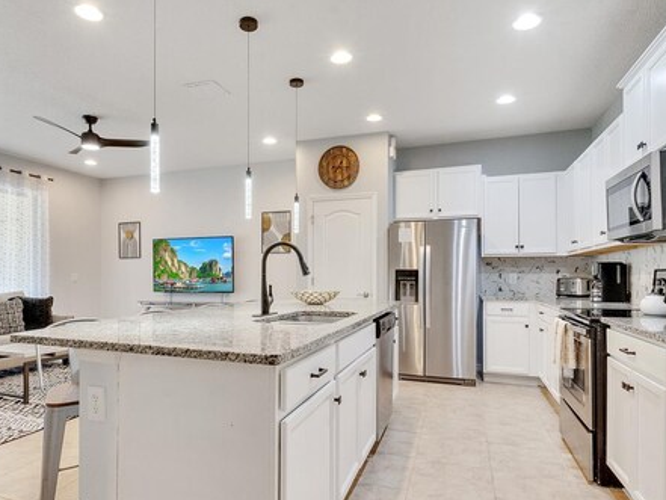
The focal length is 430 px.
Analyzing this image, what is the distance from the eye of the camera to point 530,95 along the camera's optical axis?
13.1ft

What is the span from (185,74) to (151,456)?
9.52ft

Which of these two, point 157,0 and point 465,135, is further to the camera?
point 465,135

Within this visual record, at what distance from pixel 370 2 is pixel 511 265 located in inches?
142

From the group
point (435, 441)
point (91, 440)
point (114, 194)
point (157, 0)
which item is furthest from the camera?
point (114, 194)

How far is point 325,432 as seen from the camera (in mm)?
1706

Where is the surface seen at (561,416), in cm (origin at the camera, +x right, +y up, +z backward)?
(162, -120, -317)

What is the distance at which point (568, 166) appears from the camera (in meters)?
4.95

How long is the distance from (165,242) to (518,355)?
507 cm

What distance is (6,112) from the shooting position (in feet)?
13.0

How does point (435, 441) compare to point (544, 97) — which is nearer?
point (435, 441)

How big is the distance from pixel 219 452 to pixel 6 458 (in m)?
2.23

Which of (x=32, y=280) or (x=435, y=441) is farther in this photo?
(x=32, y=280)

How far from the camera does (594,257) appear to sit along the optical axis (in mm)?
4840

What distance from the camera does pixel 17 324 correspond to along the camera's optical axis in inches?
184

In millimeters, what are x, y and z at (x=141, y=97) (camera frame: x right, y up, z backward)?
(-1725, 1359, -3733)

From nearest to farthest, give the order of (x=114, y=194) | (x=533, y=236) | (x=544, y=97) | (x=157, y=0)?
(x=157, y=0)
(x=544, y=97)
(x=533, y=236)
(x=114, y=194)

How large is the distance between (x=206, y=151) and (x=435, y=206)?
9.77 feet

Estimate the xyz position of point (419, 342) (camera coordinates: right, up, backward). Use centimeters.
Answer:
(91, -101, -469)

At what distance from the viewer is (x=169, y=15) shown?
101 inches

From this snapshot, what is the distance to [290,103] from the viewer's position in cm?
398

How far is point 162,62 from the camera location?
312 centimetres

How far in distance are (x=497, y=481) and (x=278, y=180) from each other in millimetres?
4623
